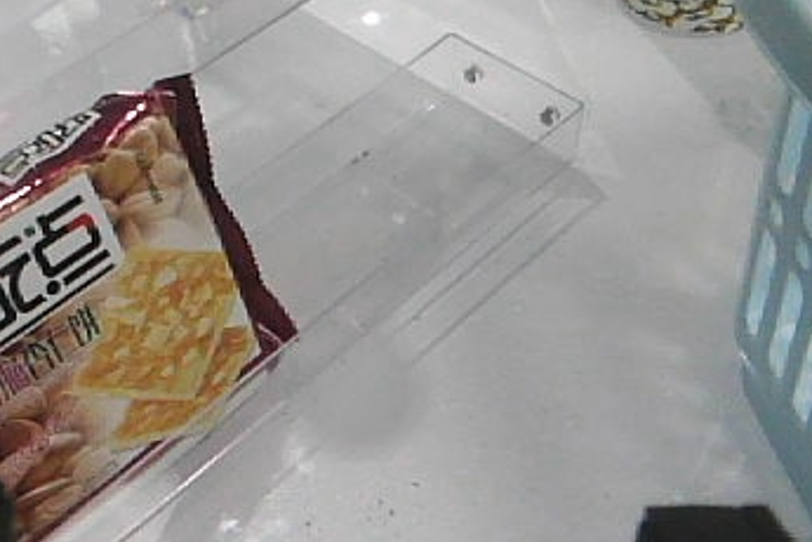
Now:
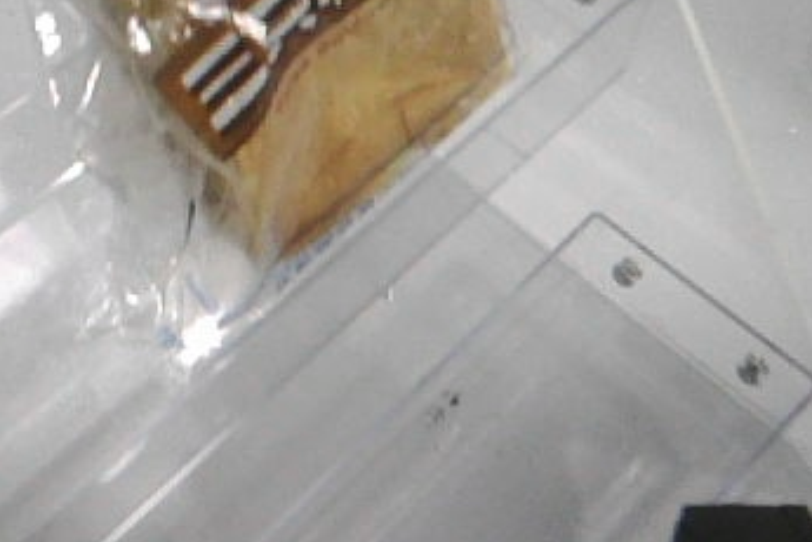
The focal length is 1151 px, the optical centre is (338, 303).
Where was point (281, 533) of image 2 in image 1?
[255, 225]
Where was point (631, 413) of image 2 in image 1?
[483, 160]
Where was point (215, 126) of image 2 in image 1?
out of view
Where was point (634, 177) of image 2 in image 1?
[489, 46]
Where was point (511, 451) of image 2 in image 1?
[405, 181]
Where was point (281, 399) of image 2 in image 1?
[256, 162]
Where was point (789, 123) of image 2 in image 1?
[590, 16]
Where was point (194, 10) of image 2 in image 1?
out of view
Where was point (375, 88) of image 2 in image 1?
out of view
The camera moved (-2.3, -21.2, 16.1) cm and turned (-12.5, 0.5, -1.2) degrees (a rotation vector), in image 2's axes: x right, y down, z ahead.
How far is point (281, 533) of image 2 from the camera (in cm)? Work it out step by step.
Same point in image 1: (255, 225)
Lens distortion: small
With the camera's turn undone = (255, 225) rotated by (12.5, -0.5, 1.2) degrees = (246, -37)
Shift in y = -37 - 533 = -570 px
Pixels from centre = -37 - 303 = -340 px
Depth = (focal length * move down - pixels from centre * move ahead) / shift = (1151 * (-21.2) - (-340) * 16.1) / (-570) = (-24401.2 - (-5474)) / (-570) = -18927.2 / (-570) = 33.2 cm
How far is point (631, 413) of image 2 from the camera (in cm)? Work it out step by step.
Same point in image 1: (483, 160)
Lens distortion: small
With the camera's turn undone = (483, 160) rotated by (12.5, -0.5, 1.2) degrees = (486, -103)
Shift in y = -103 - 413 = -516 px
Pixels from centre = -103 - 303 = -406 px
Depth = (focal length * move down - pixels from centre * move ahead) / shift = (1151 * (-21.2) - (-406) * 16.1) / (-516) = (-24401.2 - (-6536.6)) / (-516) = -17864.6 / (-516) = 34.6 cm
